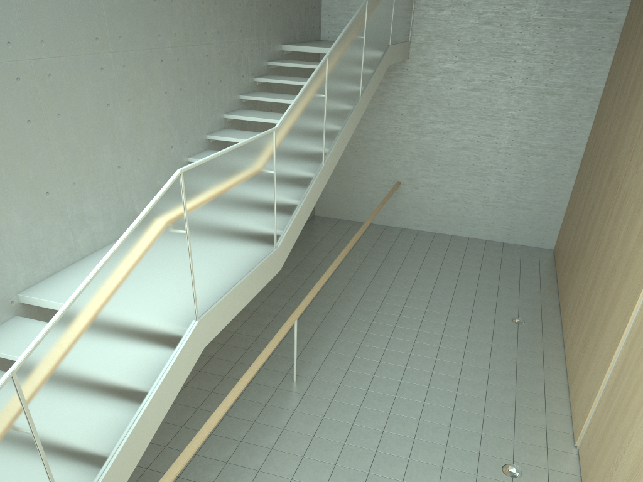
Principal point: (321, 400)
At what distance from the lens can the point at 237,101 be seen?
6.85m

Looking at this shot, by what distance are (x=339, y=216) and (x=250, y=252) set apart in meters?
6.92

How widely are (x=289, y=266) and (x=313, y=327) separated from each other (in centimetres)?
210

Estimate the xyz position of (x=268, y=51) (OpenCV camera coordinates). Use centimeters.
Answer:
(-73, -484, 738)

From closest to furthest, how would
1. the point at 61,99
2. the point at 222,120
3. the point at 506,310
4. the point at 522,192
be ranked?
the point at 61,99 < the point at 222,120 < the point at 506,310 < the point at 522,192

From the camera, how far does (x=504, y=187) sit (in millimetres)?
9617

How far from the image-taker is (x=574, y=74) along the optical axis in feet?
27.6

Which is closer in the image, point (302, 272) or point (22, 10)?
point (22, 10)

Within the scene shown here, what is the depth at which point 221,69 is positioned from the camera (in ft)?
20.8

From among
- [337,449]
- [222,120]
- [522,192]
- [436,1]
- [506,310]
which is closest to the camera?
[337,449]

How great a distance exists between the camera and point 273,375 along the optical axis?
620cm

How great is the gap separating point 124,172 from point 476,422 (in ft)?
14.1

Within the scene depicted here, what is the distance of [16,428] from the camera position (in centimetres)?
239

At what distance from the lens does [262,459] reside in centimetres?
506

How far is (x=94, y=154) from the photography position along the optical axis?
463 centimetres

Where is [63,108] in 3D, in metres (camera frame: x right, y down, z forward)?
(-2.03, -2.30, 4.20)

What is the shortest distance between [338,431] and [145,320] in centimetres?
269

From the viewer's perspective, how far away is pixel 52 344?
8.16 ft

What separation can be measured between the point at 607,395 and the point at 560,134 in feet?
20.3

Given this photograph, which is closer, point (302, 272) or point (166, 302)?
point (166, 302)

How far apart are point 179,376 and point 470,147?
803 centimetres

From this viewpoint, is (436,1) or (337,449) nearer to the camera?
(337,449)

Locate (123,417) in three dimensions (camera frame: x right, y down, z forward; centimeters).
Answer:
(-118, 10, 317)
